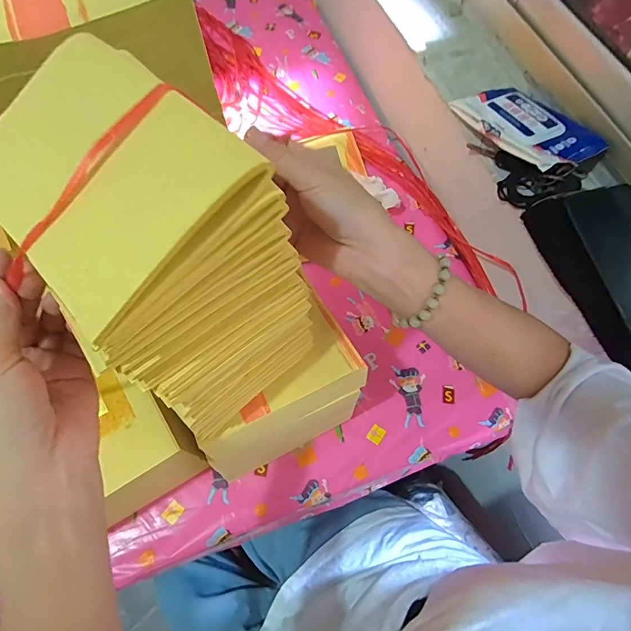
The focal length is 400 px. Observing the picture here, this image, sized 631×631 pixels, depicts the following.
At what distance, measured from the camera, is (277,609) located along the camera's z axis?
0.565 metres

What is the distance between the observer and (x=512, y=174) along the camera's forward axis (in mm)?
484

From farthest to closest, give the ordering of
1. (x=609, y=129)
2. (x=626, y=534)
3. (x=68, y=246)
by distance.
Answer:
1. (x=609, y=129)
2. (x=626, y=534)
3. (x=68, y=246)

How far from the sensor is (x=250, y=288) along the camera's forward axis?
0.789 ft

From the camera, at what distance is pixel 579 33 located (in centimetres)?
45.0

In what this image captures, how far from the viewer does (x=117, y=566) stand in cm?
43.3

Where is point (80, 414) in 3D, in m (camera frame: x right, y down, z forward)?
(-0.140, 0.059, 0.240)

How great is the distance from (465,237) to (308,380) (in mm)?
364

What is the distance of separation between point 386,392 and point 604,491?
263 millimetres

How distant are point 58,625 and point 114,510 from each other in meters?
0.195

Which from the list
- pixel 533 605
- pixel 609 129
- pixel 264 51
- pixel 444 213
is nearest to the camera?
pixel 533 605

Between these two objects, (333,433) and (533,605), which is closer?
(533,605)

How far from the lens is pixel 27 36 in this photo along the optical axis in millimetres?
276

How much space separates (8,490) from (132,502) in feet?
0.770

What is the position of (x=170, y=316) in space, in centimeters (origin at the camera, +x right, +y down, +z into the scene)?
(-7.6, 0.0, 21.2)

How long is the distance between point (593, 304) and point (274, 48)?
716 millimetres

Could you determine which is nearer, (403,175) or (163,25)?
(163,25)

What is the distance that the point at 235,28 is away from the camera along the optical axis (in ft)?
2.604

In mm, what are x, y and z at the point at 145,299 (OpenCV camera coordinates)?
(-80, -8, 190)

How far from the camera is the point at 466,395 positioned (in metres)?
0.510

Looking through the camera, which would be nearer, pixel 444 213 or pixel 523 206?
pixel 523 206

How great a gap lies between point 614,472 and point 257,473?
346 millimetres

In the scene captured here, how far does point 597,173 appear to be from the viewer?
1.539 feet
